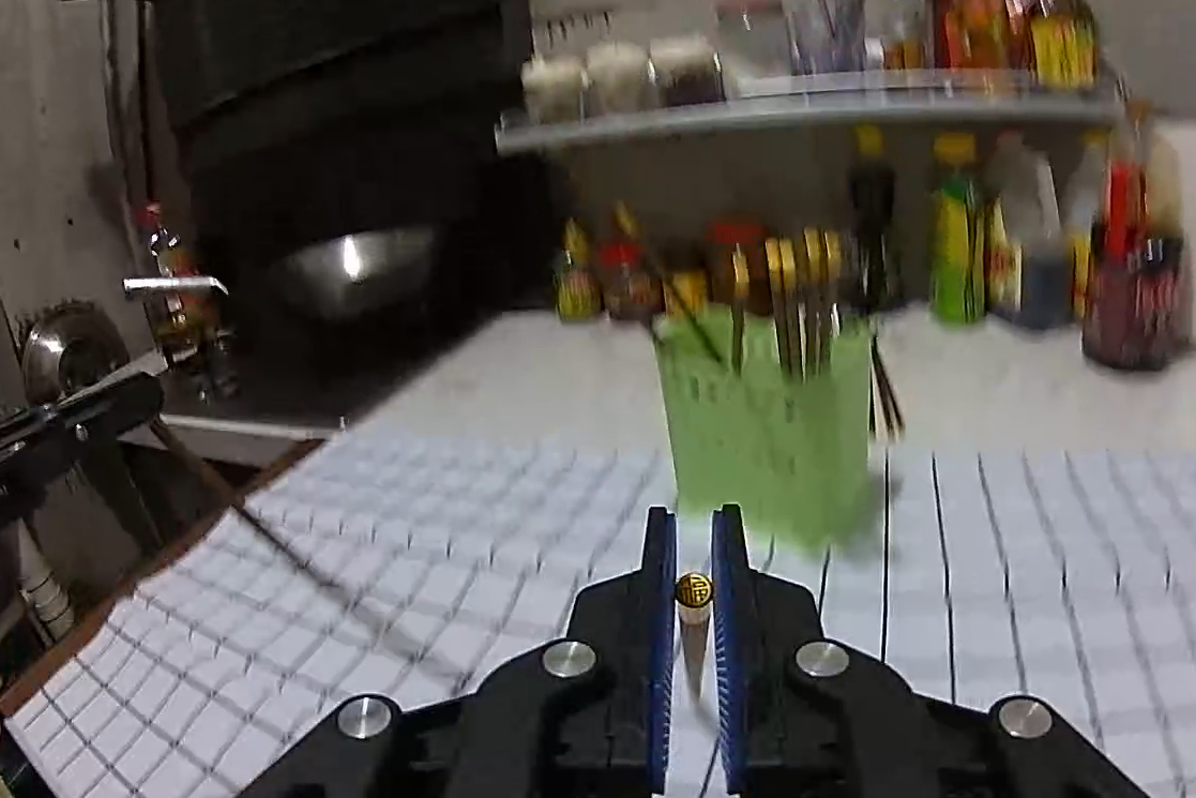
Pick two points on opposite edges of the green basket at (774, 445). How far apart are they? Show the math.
Real size ≈ 15.7 cm
Edge pixels: (763, 319), (765, 530)
Size in pixels = √((765 − 763)² + (530 − 319)²) = 211 px
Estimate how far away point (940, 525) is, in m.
0.445
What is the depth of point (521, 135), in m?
0.806
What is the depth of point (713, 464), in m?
0.468
